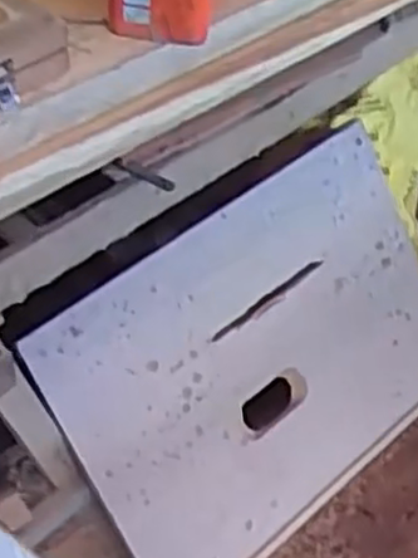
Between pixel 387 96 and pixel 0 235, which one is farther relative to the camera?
pixel 387 96

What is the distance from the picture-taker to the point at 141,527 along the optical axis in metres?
1.433

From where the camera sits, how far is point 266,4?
3.261 ft

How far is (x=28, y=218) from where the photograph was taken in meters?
1.048

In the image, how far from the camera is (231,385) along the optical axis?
1.525 m

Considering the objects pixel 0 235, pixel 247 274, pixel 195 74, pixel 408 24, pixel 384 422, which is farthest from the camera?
pixel 384 422

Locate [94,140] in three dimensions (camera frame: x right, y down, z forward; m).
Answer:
(-0.112, -0.135, 0.883)

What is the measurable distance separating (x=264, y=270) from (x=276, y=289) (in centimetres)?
4.4

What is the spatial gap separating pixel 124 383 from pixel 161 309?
0.135 meters

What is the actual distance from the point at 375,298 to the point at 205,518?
1.761 ft

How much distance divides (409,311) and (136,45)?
1003mm

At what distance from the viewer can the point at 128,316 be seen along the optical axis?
1408 millimetres

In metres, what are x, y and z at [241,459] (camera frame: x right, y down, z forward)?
(0.056, 0.310, 1.538)

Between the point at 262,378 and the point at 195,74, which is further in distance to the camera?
the point at 262,378

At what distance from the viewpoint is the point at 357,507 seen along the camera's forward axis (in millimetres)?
1610

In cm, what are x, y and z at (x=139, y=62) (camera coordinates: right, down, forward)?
(-6.9, -21.6, 90.9)

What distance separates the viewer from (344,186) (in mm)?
1671

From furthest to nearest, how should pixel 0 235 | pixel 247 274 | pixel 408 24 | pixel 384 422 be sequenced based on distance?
pixel 384 422 > pixel 247 274 > pixel 408 24 > pixel 0 235

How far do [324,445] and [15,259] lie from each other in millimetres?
794

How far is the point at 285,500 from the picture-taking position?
1.581m

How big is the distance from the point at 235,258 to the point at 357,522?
0.521m

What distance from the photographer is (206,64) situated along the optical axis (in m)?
0.948

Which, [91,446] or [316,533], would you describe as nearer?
[91,446]
